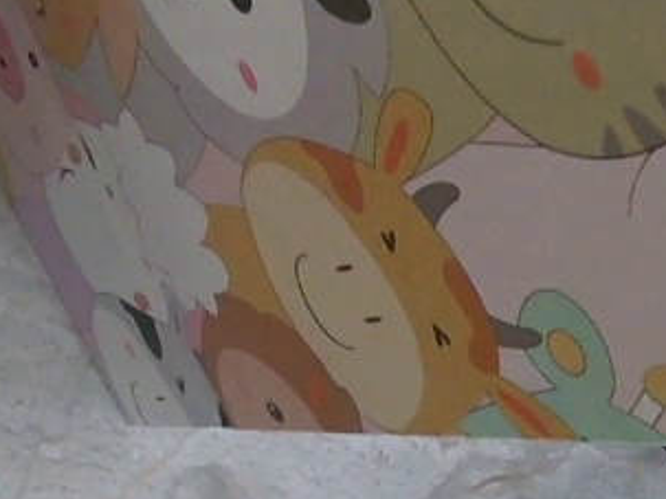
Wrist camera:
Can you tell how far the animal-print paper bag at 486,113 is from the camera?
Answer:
10.7 cm
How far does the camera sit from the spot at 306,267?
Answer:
15.0 cm
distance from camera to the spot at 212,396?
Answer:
20.4 cm
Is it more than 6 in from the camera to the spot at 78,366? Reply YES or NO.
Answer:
YES
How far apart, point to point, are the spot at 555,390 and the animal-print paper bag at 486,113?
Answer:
4.1 cm
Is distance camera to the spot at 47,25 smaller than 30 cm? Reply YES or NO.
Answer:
YES
